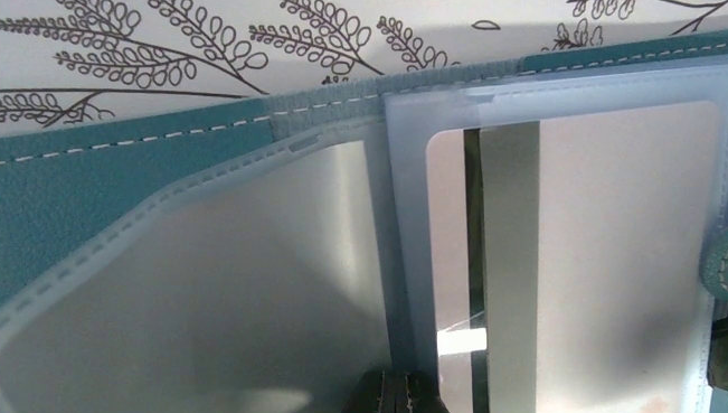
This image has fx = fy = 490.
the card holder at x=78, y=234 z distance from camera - 0.08 m
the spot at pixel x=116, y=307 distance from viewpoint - 0.08 m
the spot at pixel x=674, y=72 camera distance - 0.08 m
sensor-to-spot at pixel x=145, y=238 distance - 0.08 m
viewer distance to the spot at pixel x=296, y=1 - 0.08 m
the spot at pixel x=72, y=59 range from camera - 0.07 m
